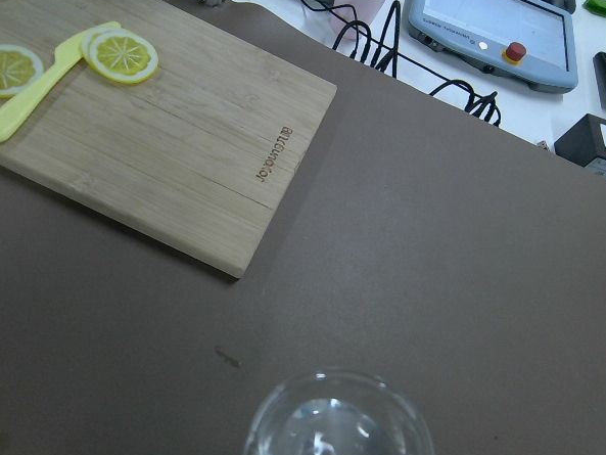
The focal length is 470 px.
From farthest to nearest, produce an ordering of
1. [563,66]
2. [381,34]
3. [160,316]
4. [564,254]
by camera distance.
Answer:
[563,66], [381,34], [564,254], [160,316]

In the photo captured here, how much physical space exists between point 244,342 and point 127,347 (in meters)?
0.08

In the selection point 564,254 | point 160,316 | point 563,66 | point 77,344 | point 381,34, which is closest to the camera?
point 77,344

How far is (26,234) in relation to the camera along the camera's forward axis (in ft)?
1.15

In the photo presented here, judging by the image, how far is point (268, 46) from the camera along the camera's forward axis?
1.667 feet

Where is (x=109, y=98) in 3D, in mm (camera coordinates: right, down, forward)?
(-168, -112, 408)

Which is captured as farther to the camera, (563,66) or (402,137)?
(563,66)

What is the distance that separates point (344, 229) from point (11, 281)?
26.5 cm

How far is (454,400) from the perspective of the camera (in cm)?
37.7

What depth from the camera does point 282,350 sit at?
359 millimetres

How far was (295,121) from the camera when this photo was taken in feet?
1.48

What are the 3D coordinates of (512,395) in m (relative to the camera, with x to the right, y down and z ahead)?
(0.173, 0.139, 0.392)

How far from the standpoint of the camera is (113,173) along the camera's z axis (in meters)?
0.38

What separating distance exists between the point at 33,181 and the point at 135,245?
0.10 m

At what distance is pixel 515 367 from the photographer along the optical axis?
406 millimetres

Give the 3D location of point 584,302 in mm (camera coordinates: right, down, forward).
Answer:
(272, 72, 461)

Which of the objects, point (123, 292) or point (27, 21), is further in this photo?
point (27, 21)

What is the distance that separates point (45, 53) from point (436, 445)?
459mm

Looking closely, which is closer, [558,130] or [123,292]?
[123,292]

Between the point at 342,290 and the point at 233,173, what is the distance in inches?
5.37

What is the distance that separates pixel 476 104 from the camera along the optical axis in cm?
60.2

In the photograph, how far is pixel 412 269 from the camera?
1.398ft

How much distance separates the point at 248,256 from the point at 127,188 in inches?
4.33
